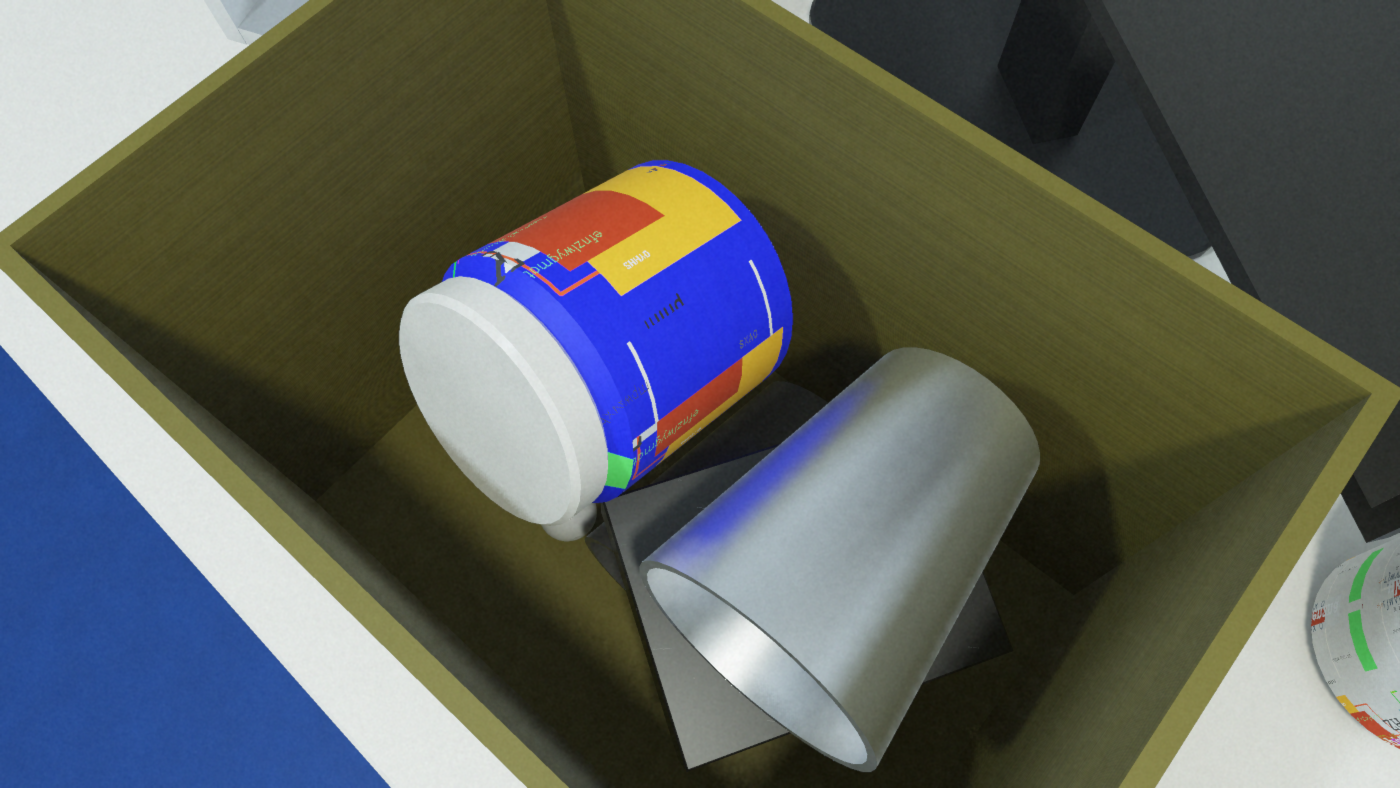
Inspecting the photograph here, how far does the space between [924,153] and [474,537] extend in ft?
0.887

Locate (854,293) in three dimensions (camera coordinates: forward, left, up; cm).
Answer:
(37.2, -5.8, 3.8)

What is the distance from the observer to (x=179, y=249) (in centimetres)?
30.5

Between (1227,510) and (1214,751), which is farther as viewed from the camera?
(1214,751)

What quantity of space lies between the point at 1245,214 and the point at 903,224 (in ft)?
0.442

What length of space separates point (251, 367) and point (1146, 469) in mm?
317

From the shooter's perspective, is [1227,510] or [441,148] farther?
[441,148]

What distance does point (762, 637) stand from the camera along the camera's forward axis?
0.313m

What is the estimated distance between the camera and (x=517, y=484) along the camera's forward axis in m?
0.306

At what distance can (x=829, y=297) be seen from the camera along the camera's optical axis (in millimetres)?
388

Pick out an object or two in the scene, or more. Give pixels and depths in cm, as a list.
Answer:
- cup (851, 550): 25.0 cm

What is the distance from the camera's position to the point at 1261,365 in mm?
255

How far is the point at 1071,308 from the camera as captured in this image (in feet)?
0.954

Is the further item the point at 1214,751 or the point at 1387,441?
the point at 1214,751

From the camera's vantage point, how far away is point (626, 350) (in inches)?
11.04

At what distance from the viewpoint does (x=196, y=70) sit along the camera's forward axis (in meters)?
0.569

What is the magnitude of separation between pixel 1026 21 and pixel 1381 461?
0.944 ft

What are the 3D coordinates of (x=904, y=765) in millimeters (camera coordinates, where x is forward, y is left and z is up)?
(407, -84, -153)
